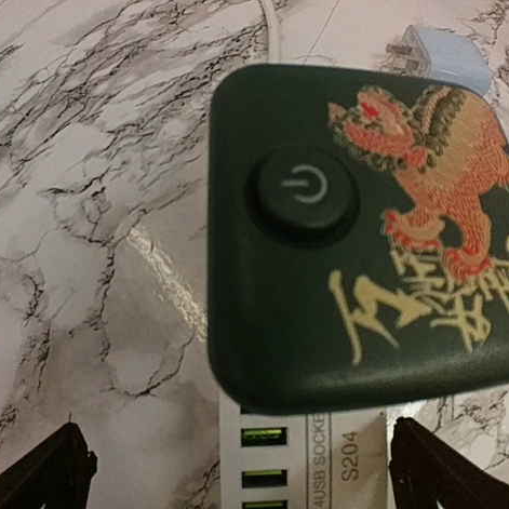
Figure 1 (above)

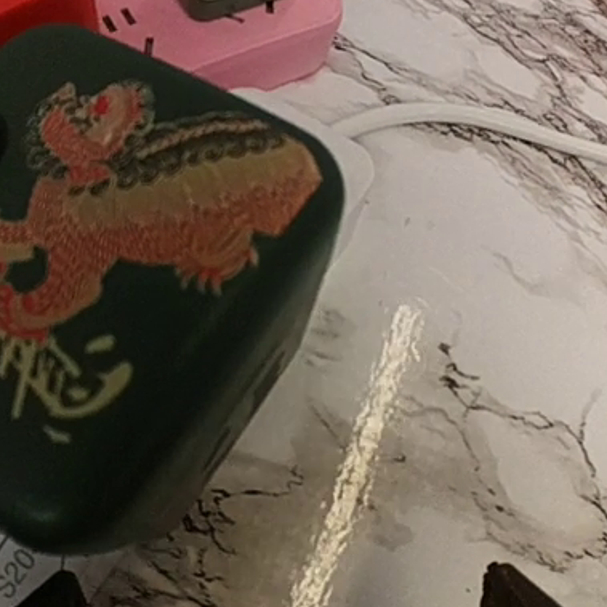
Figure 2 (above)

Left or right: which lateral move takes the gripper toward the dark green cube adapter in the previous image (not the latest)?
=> Right
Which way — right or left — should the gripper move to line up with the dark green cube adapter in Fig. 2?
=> Left
